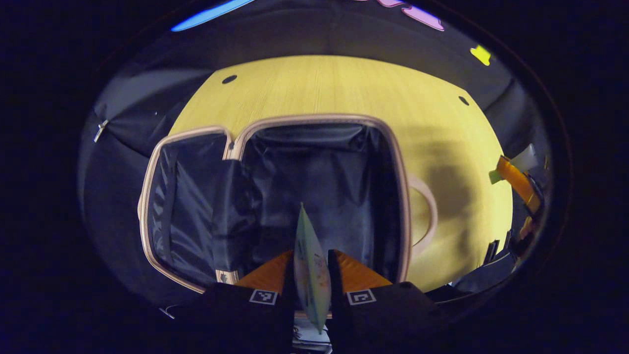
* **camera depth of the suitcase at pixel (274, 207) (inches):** 9.2
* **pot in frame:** No
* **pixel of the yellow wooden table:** (343, 93)
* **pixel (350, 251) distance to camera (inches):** 8.1
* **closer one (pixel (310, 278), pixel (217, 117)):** pixel (310, 278)
